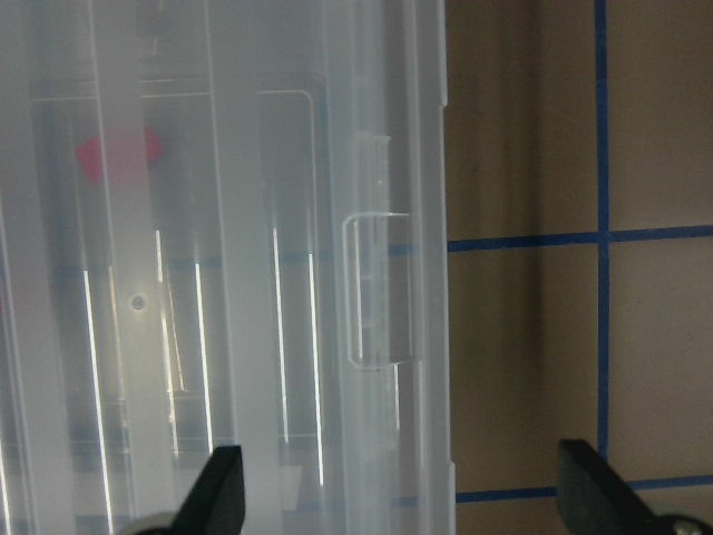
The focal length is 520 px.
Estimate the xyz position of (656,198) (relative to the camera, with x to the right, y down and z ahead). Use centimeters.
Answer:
(26.5, -6.1, 46.0)

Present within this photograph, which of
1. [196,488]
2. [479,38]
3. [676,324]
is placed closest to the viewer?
[196,488]

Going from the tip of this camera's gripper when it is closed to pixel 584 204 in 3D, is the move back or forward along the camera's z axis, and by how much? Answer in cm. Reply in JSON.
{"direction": "forward", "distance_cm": 29.9}

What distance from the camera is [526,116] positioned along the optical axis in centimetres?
45.0

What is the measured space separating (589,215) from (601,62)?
0.131 metres

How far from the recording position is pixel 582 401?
48.0 centimetres

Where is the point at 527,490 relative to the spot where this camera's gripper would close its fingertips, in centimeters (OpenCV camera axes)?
(14.7, 15.3, 32.8)

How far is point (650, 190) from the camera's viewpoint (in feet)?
1.505

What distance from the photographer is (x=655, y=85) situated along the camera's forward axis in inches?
17.67

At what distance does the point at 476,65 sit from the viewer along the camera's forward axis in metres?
0.444

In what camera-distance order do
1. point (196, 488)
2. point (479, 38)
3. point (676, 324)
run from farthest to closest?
point (676, 324), point (479, 38), point (196, 488)

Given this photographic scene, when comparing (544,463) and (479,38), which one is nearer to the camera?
(479,38)

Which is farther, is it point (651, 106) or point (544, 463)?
point (544, 463)

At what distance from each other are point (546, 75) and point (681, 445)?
0.365m

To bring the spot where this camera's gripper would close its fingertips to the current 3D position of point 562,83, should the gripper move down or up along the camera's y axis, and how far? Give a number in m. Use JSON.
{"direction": "up", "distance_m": 0.217}

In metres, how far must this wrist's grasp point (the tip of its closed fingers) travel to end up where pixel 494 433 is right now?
0.354

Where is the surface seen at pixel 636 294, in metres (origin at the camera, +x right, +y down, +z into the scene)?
(0.252, 0.025, 0.469)

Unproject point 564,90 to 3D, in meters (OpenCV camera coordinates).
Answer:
(0.178, -0.153, 0.448)

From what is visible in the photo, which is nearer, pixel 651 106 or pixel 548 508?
pixel 651 106

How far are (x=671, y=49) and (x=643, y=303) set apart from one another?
0.733ft

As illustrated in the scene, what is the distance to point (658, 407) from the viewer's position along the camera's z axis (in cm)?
48.2

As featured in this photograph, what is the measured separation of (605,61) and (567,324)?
0.232 meters

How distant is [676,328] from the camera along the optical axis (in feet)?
1.553

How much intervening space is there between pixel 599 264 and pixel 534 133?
0.132m

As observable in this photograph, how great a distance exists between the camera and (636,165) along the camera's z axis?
1.497 ft

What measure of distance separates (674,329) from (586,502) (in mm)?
418

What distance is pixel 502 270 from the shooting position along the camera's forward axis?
465 millimetres
